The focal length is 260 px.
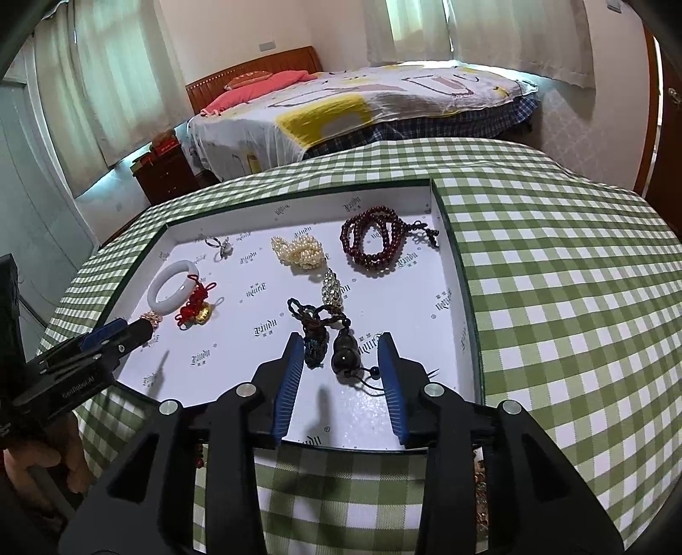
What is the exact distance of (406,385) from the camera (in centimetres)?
8.1

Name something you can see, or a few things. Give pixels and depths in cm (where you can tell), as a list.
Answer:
- shallow white tray (448, 243): 17.0 cm
- cord (344, 350)

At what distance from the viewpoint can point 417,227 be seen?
0.695ft

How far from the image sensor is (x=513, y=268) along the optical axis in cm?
17.5

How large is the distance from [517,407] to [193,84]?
8.843 feet

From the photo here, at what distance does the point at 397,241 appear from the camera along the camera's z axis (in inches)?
8.12

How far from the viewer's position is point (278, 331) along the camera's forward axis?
181 millimetres

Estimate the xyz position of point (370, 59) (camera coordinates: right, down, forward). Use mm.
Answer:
(240, -1754, 1590)

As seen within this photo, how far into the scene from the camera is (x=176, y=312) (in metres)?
0.218

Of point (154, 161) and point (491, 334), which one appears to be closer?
point (491, 334)

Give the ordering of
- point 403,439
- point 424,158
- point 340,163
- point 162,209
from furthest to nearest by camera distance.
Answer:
point 162,209
point 340,163
point 424,158
point 403,439

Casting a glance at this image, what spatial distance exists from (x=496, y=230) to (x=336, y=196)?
0.155 metres

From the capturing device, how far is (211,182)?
1967 millimetres

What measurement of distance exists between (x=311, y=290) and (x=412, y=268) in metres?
0.079

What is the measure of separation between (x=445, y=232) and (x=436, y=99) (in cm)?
69.5

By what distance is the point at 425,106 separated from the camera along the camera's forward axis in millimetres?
603

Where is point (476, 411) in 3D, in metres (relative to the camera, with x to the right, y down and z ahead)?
(0.043, 0.043, 0.068)

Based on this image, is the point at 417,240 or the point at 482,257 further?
the point at 417,240
